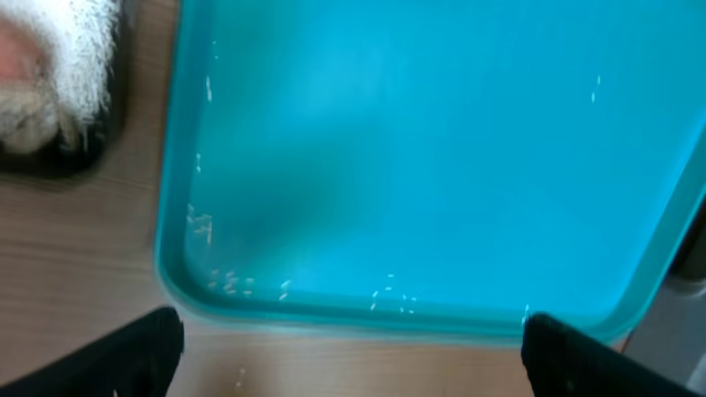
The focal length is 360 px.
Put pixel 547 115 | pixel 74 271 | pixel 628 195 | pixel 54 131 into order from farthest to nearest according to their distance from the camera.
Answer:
pixel 628 195
pixel 547 115
pixel 74 271
pixel 54 131

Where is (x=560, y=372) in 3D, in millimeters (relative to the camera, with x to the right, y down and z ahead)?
(46, 39, 79)

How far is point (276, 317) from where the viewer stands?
0.814 feet

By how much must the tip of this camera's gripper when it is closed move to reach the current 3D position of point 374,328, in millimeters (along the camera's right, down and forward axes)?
(16, 63, 175)

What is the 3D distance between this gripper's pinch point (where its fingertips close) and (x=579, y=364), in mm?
52

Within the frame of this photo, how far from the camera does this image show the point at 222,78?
0.204 metres

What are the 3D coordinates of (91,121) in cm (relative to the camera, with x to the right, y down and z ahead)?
(-14.4, -4.2, 19.3)

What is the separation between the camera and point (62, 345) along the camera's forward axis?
0.756ft

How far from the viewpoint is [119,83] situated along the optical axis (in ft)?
0.631

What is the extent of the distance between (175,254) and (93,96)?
0.099 m

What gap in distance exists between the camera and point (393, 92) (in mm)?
228

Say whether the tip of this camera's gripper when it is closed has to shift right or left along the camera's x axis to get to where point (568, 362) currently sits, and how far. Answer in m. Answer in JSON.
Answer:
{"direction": "right", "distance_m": 0.047}

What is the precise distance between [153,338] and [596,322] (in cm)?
38.8

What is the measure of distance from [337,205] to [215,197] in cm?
7.7

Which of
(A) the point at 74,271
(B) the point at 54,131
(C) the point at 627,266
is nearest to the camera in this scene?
(B) the point at 54,131

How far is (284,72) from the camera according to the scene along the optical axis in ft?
0.691

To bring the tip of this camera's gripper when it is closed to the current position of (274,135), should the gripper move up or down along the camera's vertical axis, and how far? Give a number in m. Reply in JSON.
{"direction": "up", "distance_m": 0.073}

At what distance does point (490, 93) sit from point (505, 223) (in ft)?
0.334

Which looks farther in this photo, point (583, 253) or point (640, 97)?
point (583, 253)

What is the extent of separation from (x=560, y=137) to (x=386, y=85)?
14.4 centimetres

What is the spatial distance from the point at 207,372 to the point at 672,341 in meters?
0.407

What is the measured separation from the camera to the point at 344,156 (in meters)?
0.234

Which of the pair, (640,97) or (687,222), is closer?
(640,97)

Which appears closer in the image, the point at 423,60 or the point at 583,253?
the point at 423,60

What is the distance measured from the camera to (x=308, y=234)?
0.803 feet

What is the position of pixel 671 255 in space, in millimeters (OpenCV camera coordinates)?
(282, 50, 316)

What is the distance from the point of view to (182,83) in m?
0.192
